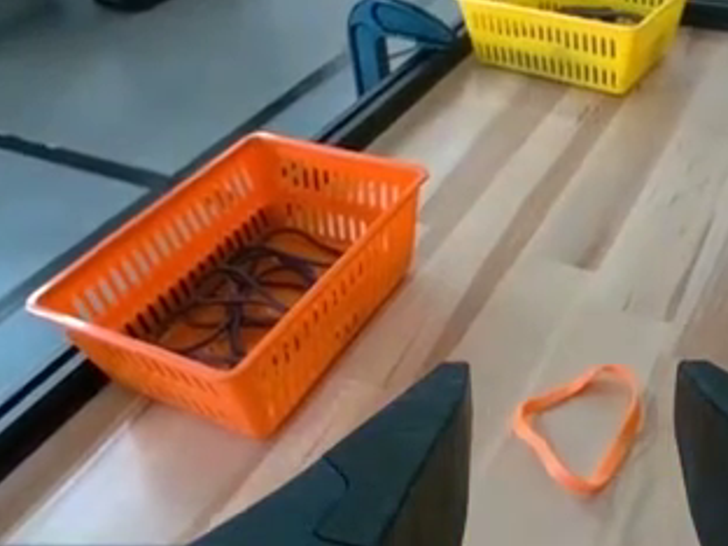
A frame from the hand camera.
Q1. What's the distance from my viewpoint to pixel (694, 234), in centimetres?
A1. Approx. 38.8 centimetres.

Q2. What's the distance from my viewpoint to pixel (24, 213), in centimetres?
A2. Approx. 223.9 centimetres.

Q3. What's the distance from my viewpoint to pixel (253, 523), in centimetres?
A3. Approx. 6.4 centimetres.

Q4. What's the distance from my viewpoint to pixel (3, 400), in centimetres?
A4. Approx. 35.5 centimetres.

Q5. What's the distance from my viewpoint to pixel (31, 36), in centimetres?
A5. Approx. 331.9 centimetres.

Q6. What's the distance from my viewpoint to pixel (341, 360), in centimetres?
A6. Approx. 36.2 centimetres.

